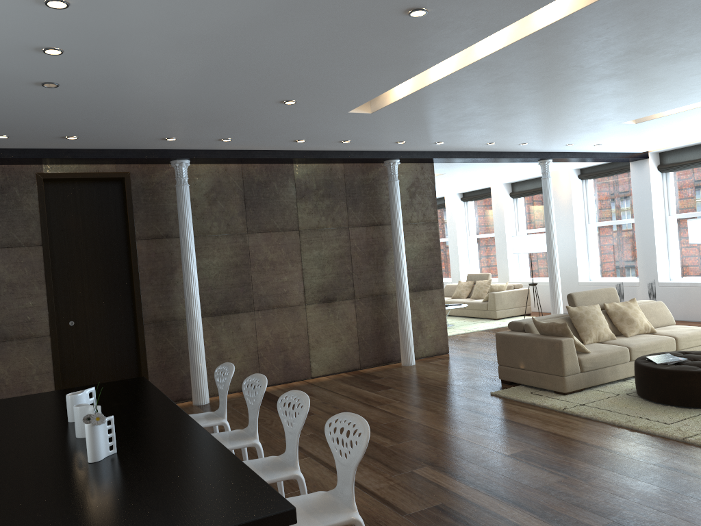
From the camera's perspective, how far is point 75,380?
7047mm

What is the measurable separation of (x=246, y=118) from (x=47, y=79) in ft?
6.43

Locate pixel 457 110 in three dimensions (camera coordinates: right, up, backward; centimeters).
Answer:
(109, 156, -620)

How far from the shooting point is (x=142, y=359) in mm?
7164

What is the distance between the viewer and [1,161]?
636cm

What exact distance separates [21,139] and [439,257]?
18.8ft

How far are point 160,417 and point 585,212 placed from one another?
10913 mm

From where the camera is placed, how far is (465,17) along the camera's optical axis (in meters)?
3.69

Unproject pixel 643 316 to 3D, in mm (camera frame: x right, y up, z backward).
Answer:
(3534, -641, -7331)

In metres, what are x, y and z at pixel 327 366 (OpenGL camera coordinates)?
(-0.31, -1.41, -8.28)

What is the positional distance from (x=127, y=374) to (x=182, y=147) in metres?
2.80

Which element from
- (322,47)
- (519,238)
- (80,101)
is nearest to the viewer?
(322,47)

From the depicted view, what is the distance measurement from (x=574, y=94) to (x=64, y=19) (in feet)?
15.1

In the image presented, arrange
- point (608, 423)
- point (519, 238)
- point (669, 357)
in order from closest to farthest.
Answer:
point (608, 423), point (669, 357), point (519, 238)

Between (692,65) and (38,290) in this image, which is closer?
(692,65)

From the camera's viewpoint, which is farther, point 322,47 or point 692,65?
point 692,65

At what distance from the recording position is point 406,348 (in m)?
8.53

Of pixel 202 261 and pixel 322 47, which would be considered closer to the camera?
pixel 322 47

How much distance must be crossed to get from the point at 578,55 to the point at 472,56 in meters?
0.82

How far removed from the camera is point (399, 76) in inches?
190

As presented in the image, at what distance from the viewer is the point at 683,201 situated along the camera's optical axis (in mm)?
10717

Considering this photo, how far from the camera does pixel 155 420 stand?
3622 mm

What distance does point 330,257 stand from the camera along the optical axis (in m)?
8.35
